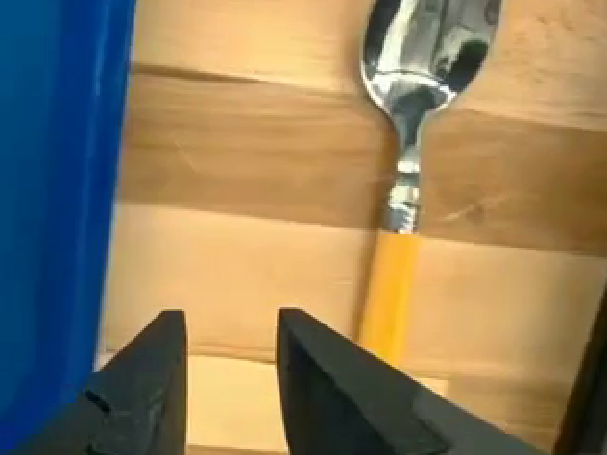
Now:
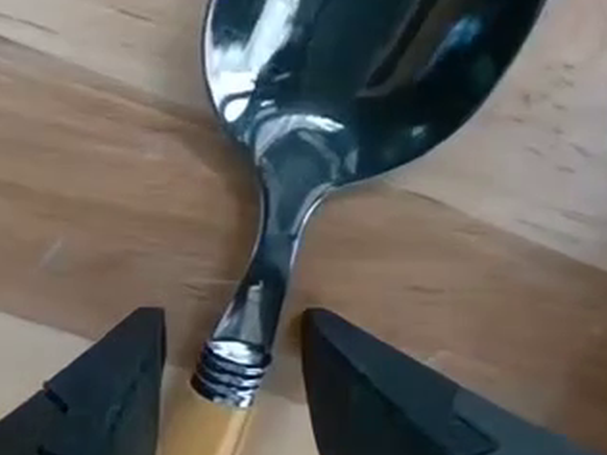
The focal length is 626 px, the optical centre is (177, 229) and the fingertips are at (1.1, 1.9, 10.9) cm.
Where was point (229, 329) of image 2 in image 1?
[395, 197]
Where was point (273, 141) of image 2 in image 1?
[398, 99]
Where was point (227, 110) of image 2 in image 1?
[373, 89]
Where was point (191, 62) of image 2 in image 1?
[351, 72]
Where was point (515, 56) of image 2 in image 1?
[496, 33]
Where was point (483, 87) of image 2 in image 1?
[486, 50]
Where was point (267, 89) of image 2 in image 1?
[390, 74]
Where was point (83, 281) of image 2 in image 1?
[317, 193]
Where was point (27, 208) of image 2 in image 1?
[285, 160]
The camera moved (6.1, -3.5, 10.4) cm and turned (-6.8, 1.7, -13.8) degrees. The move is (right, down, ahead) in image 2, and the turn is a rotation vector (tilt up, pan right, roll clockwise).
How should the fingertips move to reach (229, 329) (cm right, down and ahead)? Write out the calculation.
Match in image 1: (395, 197)
Lens distortion: small
With the camera's turn undone = (395, 197) rotated by (6.8, -1.7, 13.8) degrees = (386, 174)
Parallax in x = 386 − 229 = 157 px
Pixels from centre = 386 − 177 = 209 px
Depth = (focal length × move right − pixels from centre × move ahead) / parallax = (626 × 6.1 − 209 × 10.4) / 157 = (3818.6 − 2173.6) / 157 = 1645 / 157 = 10.5 cm
Right of the camera = (x − centre x) × depth / focal length = (229 − 177) × 10.5 / 626 = 0.9 cm
Down from the camera = (y − centre y) × depth / focal length = (329 − 229) × 10.5 / 626 = 1.7 cm
Offset = (right, down, depth) − fingertips = (0.9, 1.7, 10.5) − (1.1, 1.9, 10.9) = (-0.2, -0.2, -0.4) cm
Between the fingers? yes
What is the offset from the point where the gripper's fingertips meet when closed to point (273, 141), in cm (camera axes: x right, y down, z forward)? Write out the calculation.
Match in image 1: (398, 99)
Lens distortion: small
With the camera's turn undone = (398, 99) rotated by (6.8, -1.7, 13.8) degrees = (417, 78)
Parallax in x = 417 − 273 = 144 px
Pixels from centre = 417 − 177 = 240 px
Depth = (focal length × move right − pixels from centre × move ahead) / parallax = (626 × 6.1 − 240 × 10.4) / 144 = (3818.6 − 2496) / 144 = 1322.6 / 144 = 9.2 cm
Right of the camera = (x − centre x) × depth / focal length = (273 − 177) × 9.2 / 626 = 1.4 cm
Down from the camera = (y − centre y) × depth / focal length = (141 − 229) × 9.2 / 626 = -1.3 cm
Offset = (right, down, depth) − fingertips = (1.4, -1.3, 9.2) − (1.1, 1.9, 10.9) = (0.3, -3.2, -1.7) cm
Between the fingers? no
